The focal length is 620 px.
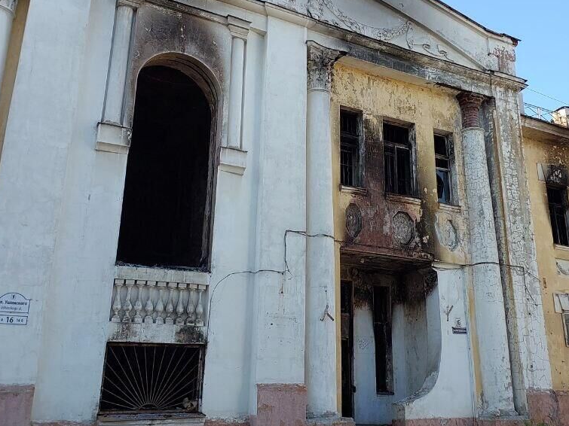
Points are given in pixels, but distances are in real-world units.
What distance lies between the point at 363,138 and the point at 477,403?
559 cm

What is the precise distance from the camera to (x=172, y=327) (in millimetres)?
9390

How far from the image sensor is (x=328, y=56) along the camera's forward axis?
11.8 meters

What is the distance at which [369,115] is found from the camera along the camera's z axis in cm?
1256

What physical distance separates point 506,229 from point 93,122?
8.53m

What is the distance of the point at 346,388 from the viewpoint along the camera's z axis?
1233cm

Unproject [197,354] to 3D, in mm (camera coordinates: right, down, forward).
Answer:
(-1275, 2101, 9629)

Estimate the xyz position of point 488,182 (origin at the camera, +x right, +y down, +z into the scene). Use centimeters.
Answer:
(447, -67, 1323)

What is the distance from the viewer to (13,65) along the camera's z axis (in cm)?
912

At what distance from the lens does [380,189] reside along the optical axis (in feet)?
39.8

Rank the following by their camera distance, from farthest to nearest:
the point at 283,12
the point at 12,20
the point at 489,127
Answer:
the point at 489,127 → the point at 283,12 → the point at 12,20

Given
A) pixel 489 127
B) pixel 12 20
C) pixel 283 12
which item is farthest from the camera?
pixel 489 127

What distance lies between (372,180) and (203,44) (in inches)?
164

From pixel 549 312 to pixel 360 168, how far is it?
20.3 ft

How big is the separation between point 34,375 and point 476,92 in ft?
34.3

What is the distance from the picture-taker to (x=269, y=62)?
35.9 feet

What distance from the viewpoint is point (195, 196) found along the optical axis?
11.2m

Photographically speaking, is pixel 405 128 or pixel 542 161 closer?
pixel 405 128

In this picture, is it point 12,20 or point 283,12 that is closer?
point 12,20

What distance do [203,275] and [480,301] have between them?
234 inches

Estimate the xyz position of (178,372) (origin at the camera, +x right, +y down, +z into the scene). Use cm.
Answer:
(-154, 232, 950)

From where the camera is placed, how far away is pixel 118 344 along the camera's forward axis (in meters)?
9.11
